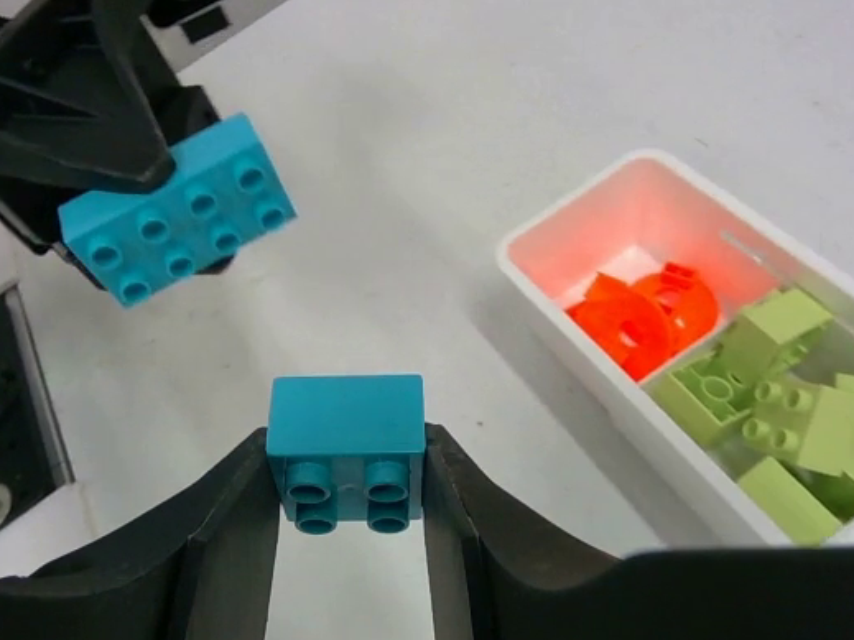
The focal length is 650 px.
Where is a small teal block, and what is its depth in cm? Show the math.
Pixel: (139, 244)
Edge pixels: (84, 262), (270, 163)
Apparent size = √((270 - 84)² + (262 - 163)²) = 211 px
Actual size ≈ 6.1 cm
Distance from the camera = focal length · actual size / apparent size = 650 · 6.1 / 211 = 18.8 cm
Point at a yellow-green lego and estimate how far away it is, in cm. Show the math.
Pixel: (775, 331)
Edge pixels: (737, 379), (806, 293)
Apparent size = √((806 - 737)² + (379 - 293)²) = 110 px
Actual size ≈ 4.4 cm
Distance from the camera = focal length · actual size / apparent size = 650 · 4.4 / 110 = 26.0 cm
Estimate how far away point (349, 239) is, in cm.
42.6
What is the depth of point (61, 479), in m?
0.400
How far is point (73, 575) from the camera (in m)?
0.069
